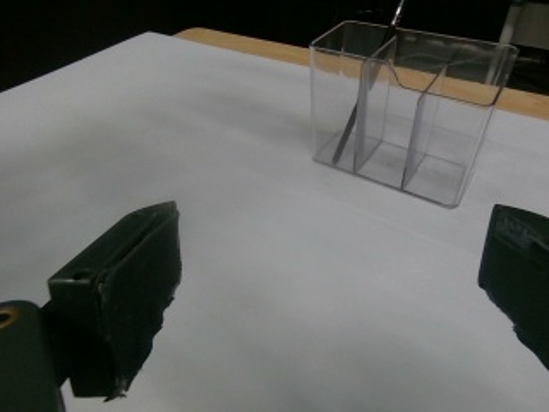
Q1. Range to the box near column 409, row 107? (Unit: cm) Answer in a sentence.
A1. Its depth is about 24.2 centimeters.

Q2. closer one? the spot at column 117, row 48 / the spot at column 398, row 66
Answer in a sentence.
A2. The nearer one is the spot at column 398, row 66.

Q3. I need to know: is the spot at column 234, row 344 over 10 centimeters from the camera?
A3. yes

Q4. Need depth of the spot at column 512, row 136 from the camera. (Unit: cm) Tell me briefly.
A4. Close to 33.3 centimeters.

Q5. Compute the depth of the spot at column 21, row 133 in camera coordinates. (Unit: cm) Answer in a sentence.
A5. The camera is 40.1 centimeters from the spot at column 21, row 133.

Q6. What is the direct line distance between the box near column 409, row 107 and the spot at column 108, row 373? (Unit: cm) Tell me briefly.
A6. approx 23.2 centimeters

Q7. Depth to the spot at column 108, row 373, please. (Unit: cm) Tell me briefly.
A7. Close to 6.6 centimeters.

